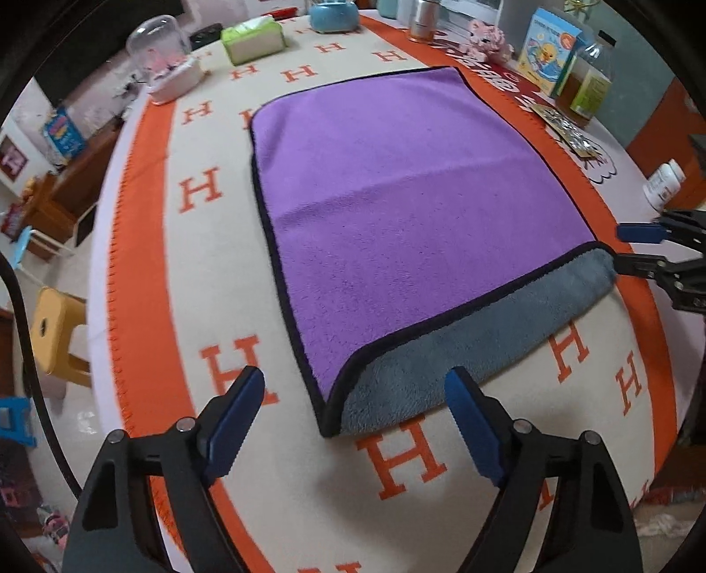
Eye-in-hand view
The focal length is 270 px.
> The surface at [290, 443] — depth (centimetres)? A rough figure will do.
About 15 cm.
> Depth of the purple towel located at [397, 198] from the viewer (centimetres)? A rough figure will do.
About 19 cm.
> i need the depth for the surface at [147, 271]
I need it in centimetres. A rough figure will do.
About 19 cm.
